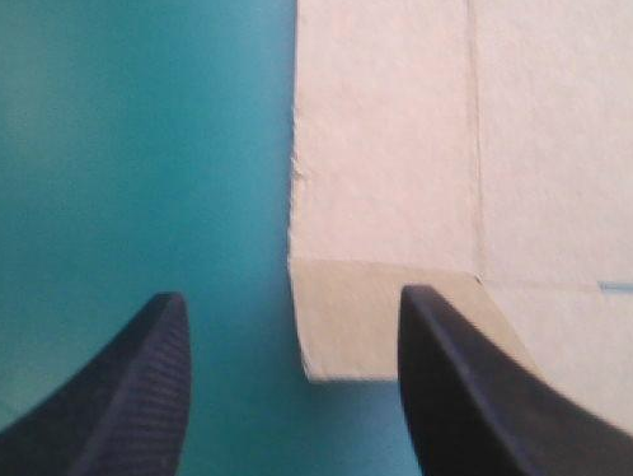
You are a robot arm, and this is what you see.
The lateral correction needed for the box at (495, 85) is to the right.
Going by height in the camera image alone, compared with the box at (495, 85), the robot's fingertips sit lower.
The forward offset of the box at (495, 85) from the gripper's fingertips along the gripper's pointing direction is 0.235 m.
